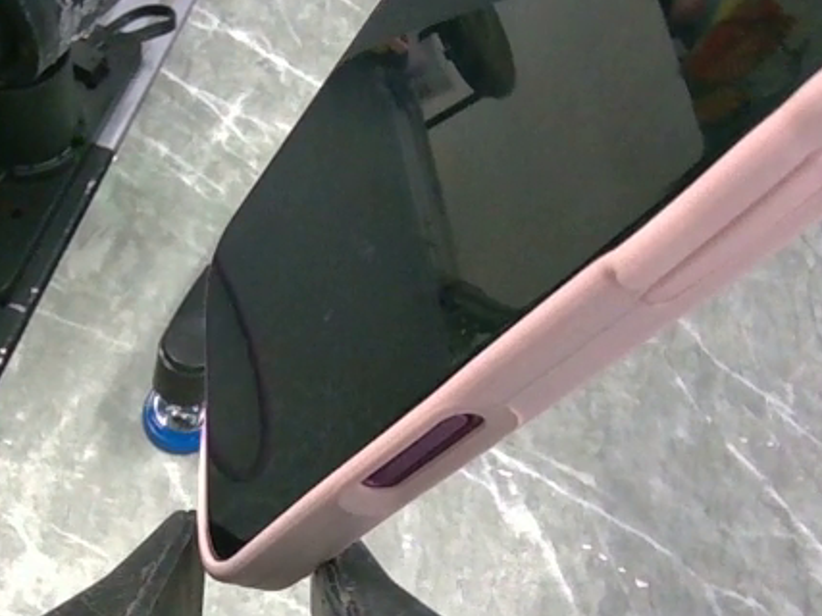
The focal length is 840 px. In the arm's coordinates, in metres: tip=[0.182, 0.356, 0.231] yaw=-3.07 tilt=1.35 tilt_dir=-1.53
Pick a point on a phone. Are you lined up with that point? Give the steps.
Phone: at (578, 137)
Spot straight below the gripper: (258, 536)
Gap right in the picture: about 0.020 m
Gap up in the picture: about 0.009 m
Picture right, in the arm's axes = (cos(yaw), sin(yaw)) = (cos(-3.07), sin(-3.07)) = (-0.997, -0.072)
Picture up, in the arm's axes = (-sin(yaw), cos(yaw)) = (0.072, -0.997)
Move = gap right * picture right + gap up * picture up = 0.020 * (-0.997, -0.072) + 0.009 * (0.072, -0.997) = (-0.019, -0.010) m
Target = tip + move = (0.182, 0.356) + (-0.019, -0.010) = (0.163, 0.346) m
Length of the move = sqrt((-0.019)^2 + (-0.010)^2) = 0.021 m
Lined up (within 0.02 m)? 0.021 >= 0.02, so no
